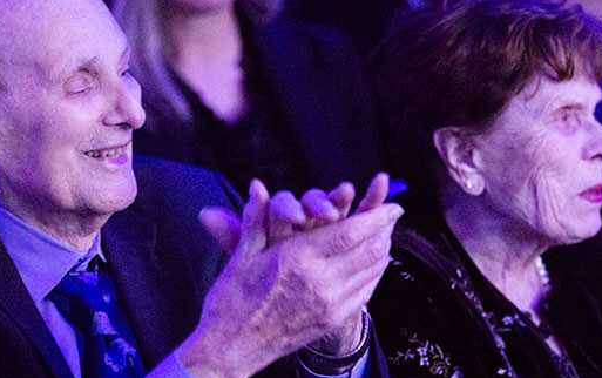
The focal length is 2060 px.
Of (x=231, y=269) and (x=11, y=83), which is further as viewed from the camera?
(x=11, y=83)

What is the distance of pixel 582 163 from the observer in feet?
13.0

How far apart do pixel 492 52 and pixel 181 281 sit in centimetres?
92

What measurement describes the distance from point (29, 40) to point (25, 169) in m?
0.19

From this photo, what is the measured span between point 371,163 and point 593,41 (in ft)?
4.01

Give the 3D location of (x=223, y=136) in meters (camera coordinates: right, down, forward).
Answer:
(-0.18, -0.12, 4.74)

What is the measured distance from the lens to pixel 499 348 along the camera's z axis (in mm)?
3702

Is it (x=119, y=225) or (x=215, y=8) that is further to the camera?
(x=215, y=8)

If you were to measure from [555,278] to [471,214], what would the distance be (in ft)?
0.97

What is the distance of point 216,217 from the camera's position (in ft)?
8.33

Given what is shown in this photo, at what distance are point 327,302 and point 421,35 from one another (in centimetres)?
172

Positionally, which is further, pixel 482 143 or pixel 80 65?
pixel 482 143

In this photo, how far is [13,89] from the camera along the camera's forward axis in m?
2.96

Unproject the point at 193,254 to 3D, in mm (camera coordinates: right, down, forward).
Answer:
(-172, 104, 3273)

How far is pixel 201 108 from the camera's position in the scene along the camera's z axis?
4.70 metres

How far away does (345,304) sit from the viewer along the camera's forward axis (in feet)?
7.70

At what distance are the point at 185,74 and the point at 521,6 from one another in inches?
41.0

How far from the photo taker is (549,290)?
4.19 m

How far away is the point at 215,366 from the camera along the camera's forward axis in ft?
7.78

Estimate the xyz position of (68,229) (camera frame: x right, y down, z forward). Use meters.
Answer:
(-0.35, 0.06, 3.06)

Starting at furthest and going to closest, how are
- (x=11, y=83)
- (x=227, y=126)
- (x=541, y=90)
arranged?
1. (x=227, y=126)
2. (x=541, y=90)
3. (x=11, y=83)

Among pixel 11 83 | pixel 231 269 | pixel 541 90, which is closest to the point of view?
pixel 231 269

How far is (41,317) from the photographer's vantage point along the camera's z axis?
293 centimetres
